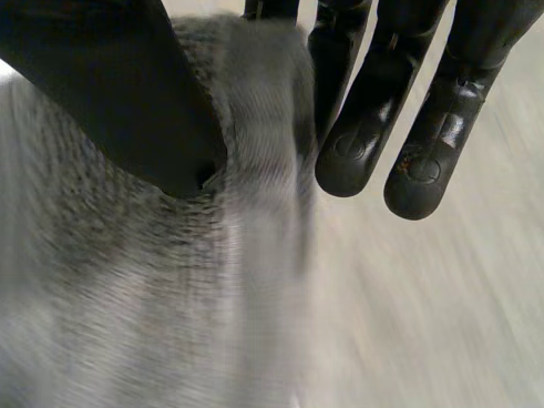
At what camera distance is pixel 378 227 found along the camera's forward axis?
0.585 meters

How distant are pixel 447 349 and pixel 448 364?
0.019 m

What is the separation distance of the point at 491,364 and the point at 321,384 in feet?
0.743

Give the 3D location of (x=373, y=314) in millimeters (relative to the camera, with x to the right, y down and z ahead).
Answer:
(139, 150, 592)

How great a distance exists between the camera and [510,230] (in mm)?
535

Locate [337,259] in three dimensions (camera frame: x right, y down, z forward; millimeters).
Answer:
(90, 77, 604)

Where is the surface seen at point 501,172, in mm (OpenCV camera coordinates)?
(285, -39, 535)

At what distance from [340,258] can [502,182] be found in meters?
0.227

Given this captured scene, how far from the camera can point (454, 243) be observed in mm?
556

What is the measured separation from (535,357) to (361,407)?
23.4 centimetres

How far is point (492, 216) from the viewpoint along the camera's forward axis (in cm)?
54.0

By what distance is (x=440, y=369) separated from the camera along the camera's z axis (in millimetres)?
568

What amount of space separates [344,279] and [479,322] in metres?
0.179

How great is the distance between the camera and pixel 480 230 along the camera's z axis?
546 mm

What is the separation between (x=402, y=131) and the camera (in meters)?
0.569

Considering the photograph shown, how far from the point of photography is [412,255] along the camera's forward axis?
57.3cm

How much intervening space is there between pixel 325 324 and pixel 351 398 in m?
0.109

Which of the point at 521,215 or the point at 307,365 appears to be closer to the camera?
the point at 521,215

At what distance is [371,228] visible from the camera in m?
0.588

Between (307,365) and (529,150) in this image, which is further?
(307,365)
